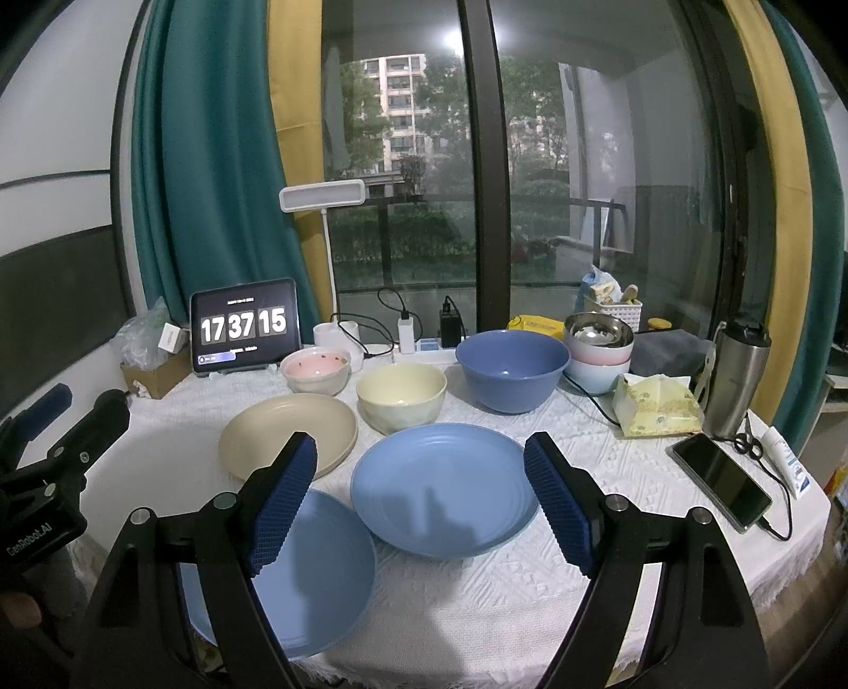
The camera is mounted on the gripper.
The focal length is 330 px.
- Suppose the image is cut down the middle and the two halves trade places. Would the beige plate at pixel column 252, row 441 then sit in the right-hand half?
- Yes.
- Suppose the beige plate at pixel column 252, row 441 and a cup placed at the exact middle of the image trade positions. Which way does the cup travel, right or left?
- Left.
